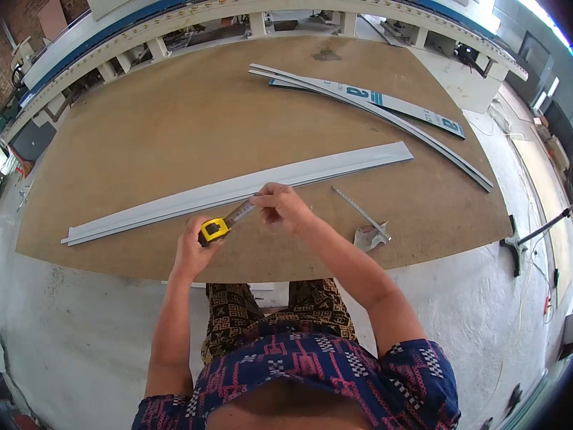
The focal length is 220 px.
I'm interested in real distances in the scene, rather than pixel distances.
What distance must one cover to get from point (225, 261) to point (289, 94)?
59.7 centimetres

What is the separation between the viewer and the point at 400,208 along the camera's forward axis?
55.2 centimetres

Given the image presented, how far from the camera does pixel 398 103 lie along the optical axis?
0.693m

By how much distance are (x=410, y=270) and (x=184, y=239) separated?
118.0 cm

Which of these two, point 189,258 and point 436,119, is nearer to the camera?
point 189,258

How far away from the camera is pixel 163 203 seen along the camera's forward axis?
18.51 inches

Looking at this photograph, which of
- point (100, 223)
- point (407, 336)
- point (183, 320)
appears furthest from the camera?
point (100, 223)

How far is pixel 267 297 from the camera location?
1.008m

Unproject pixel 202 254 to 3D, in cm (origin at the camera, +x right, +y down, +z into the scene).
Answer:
(-15.8, 7.7, 39.5)

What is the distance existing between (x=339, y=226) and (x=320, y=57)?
83.3cm

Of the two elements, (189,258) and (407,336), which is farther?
(189,258)

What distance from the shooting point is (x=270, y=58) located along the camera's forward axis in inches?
33.54

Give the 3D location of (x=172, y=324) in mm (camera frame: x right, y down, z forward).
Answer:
(-200, 200, 321)

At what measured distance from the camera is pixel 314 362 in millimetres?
206

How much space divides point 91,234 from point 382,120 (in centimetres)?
101.0

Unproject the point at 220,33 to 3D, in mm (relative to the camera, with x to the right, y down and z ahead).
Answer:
(-414, -1200, 1039)

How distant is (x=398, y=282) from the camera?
1055 millimetres

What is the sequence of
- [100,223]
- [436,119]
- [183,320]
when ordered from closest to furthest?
1. [183,320]
2. [100,223]
3. [436,119]

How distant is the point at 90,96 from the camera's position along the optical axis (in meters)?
0.935

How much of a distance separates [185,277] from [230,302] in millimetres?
220

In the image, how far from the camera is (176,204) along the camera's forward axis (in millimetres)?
474

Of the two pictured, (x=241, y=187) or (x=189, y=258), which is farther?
(x=241, y=187)

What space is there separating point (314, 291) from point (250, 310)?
18.2 centimetres
